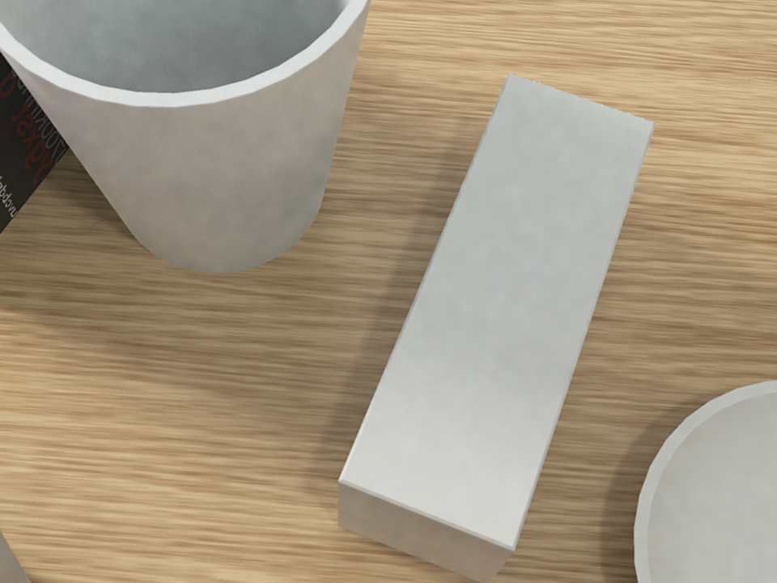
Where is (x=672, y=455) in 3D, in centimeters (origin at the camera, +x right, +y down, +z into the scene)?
(6.6, 3.8, 24.1)

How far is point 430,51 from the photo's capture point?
1.031 ft

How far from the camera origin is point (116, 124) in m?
0.198

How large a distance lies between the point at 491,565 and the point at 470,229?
7.6 cm

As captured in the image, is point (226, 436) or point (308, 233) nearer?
point (226, 436)

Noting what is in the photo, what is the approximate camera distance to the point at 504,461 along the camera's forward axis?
8.54 inches

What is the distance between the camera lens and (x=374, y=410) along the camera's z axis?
220 mm

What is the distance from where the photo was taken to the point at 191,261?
0.894ft

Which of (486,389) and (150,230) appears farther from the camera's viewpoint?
(150,230)

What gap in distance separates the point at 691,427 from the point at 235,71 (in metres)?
0.155

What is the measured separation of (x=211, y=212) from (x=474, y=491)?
3.42 inches

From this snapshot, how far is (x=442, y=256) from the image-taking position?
0.777 feet

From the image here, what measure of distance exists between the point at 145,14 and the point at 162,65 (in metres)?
0.019

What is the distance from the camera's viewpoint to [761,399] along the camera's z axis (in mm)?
250

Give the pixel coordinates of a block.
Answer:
[494,333]

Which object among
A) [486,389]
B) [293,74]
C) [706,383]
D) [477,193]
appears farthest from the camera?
[706,383]

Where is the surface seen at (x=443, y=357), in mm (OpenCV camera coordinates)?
(12, 14, 226)

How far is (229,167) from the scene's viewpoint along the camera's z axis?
0.218 metres
